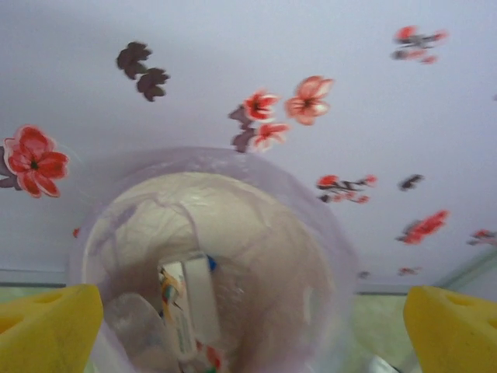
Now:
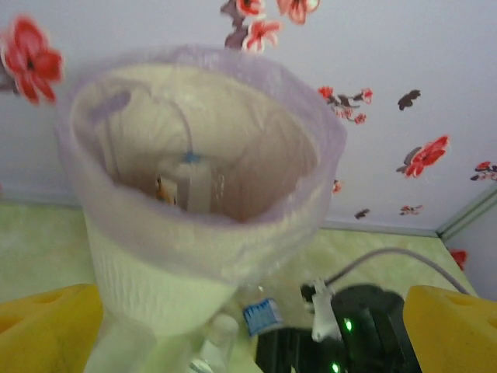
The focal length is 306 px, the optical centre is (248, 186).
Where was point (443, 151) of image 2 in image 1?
[441, 223]
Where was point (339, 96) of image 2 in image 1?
[344, 182]
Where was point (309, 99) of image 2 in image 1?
[318, 210]
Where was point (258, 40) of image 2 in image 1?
[266, 138]
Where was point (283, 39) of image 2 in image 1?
[290, 137]
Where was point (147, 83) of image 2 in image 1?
[154, 191]
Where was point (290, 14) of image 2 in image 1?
[298, 118]
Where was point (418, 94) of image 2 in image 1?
[418, 177]
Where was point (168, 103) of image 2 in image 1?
[174, 202]
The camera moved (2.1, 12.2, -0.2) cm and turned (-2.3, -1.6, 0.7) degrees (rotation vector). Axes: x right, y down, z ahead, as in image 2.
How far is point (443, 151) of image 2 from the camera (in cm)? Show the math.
Same point in image 1: (441, 223)
Lens distortion: small
Corrected for the turn = (441, 223) rotated by (2.3, 1.6, -0.7) degrees = (453, 209)
Shift in y = 209 − 151 = 58 px
Pixels from centre = 209 − 186 = 23 px
Depth = (focal length × move down − pixels from centre × move ahead) ÷ shift = (306 × 12.2 − 23 × (-0.2)) ÷ 58 = (3733.2 − (-4.6)) ÷ 58 = 3737.8 ÷ 58 = 64.4 cm
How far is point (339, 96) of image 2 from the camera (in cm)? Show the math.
Same point in image 1: (344, 182)
Lens distortion: small
Corrected for the turn = (344, 182) rotated by (2.3, 1.6, -0.7) degrees = (353, 168)
Shift in y = 168 − 96 = 72 px
Pixels from centre = 168 − 186 = -18 px
Depth = (focal length × move down − pixels from centre × move ahead) ÷ shift = (306 × 12.2 − (-18) × (-0.2)) ÷ 72 = (3733.2 − 3.6) ÷ 72 = 3729.6 ÷ 72 = 51.8 cm
